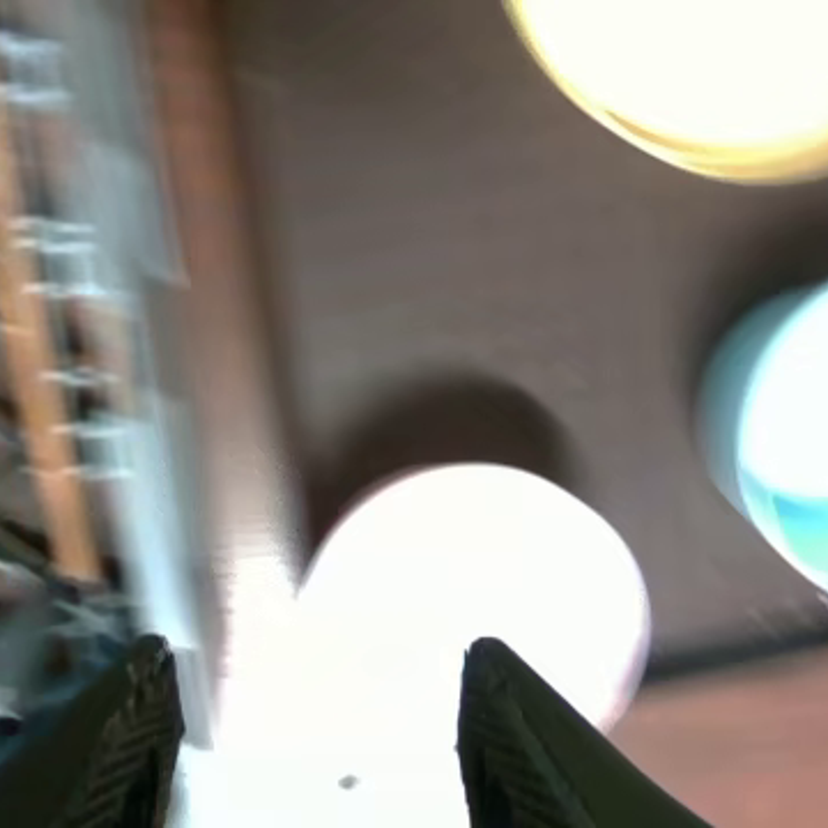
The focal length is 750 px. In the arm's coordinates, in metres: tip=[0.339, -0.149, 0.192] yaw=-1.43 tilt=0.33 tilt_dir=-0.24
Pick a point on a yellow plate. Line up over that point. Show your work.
Yellow plate: at (757, 90)
Where the gripper would land: (239, 424)
Error right in the picture ≈ 0.195 m
Error up in the picture ≈ 0.130 m
Picture right, in the arm's axes = (cos(yaw), sin(yaw)) = (cos(-1.43), sin(-1.43)) = (0.140, -0.990)
Picture up, in the arm's axes = (-sin(yaw), cos(yaw)) = (0.990, 0.140)
Move = error right × picture right + error up × picture up = 0.195 × (0.140, -0.990) + 0.130 × (0.990, 0.140) = (0.156, -0.175) m
Goal = tip + move = (0.339, -0.149) + (0.156, -0.175) = (0.495, -0.324) m
Length of the move = √(0.156² + (-0.175)²) = 0.234 m
Already lined up (within 0.02 m)? 0.234 ≥ 0.02, so no
